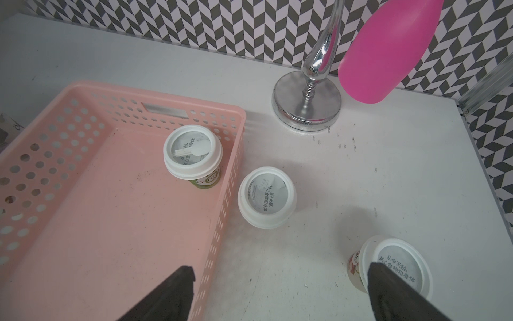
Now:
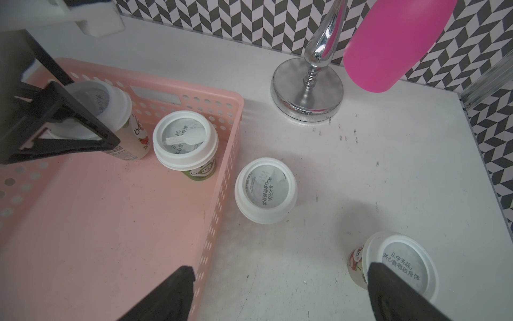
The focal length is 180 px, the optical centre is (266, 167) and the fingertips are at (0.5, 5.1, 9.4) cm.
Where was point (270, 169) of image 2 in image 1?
[270, 177]
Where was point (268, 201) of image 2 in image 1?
[269, 207]
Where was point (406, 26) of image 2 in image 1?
[393, 43]
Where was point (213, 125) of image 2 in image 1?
[218, 136]
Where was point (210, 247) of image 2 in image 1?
[215, 251]
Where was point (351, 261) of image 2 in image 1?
[350, 264]
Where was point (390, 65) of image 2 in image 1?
[381, 80]
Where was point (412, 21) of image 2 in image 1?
[398, 39]
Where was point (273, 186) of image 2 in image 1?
[273, 193]
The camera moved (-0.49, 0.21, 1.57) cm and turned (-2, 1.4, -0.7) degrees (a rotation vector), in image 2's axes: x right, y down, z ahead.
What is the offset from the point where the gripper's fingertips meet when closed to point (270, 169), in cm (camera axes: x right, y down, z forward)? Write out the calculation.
Same point in image 1: (270, 177)
Lens distortion: small
With the camera's turn undone = (270, 177) rotated by (2, -1.4, 0.7) degrees = (266, 171)
Shift in x = 266 − 270 = -4 px, too small to triangulate
Estimated depth ≈ 21.1 cm
Right of the camera = (x − centre x) × depth ÷ focal length = (270 − 266) × 21.1 ÷ 180 = 0.5 cm
Down from the camera = (y − centre y) × depth ÷ focal length = (169 − 167) × 21.1 ÷ 180 = 0.2 cm
Offset = (right, down, depth) − fingertips = (0.5, 0.2, 21.1) − (0.5, 5.1, 9.4) = (0.0, -4.9, 11.7) cm
If I closed now, would that point be between the fingertips? no
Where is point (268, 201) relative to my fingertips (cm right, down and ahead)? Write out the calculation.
Same point in image 1: (269, 207)
Lens distortion: small
With the camera's turn undone = (269, 207) rotated by (2, -1.4, 0.7) degrees = (264, 200)
Shift in x = 264 − 268 = -4 px, too small to triangulate
Estimated depth ≈ 19.7 cm
Right of the camera ≈ 0.2 cm
Down from the camera ≈ 3.5 cm
Offset = (right, down, depth) − fingertips = (0.2, 3.5, 19.7) − (0.5, 5.1, 9.4) = (-0.3, -1.6, 10.3) cm
If I closed now, would that point be between the fingertips? no
